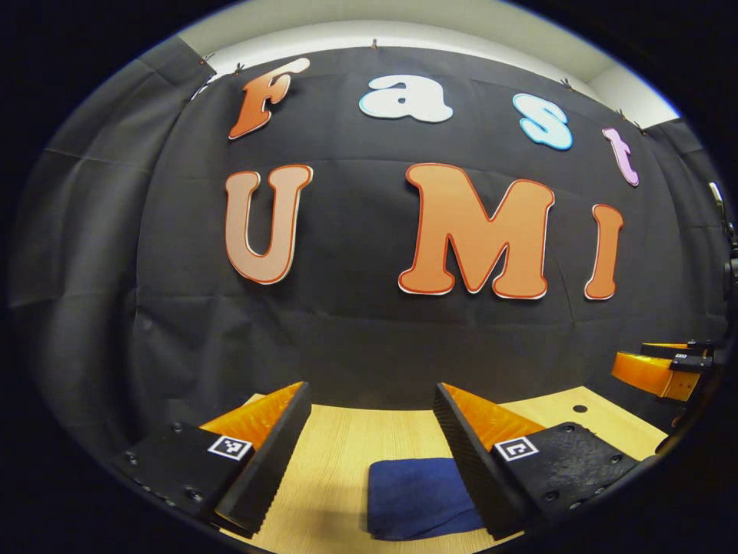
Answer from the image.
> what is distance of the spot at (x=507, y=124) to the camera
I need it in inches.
Looks like 17.2 in.
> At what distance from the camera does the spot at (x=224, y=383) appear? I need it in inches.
Approximately 22.3 in.
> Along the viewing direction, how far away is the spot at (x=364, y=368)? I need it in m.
Around 0.575 m.
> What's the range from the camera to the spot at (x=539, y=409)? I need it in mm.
The spot at (x=539, y=409) sits about 449 mm away.
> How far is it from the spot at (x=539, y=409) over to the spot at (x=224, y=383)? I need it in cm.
Approximately 90.7 cm.
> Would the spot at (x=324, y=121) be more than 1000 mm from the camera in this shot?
no
